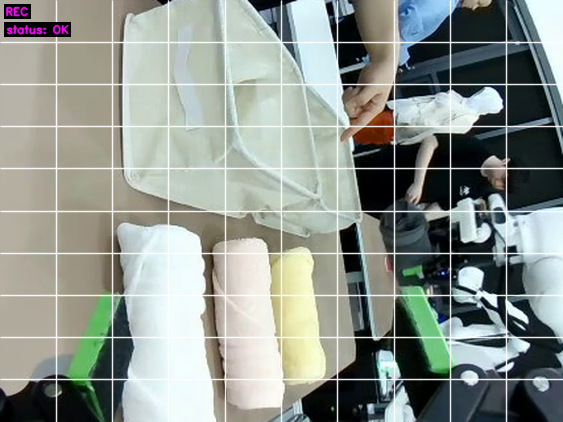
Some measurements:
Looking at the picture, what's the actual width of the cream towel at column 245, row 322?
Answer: Approx. 0.075 m.
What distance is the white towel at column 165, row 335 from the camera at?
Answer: Approx. 0.388 m.
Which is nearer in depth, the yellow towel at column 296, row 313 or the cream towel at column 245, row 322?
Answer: The cream towel.
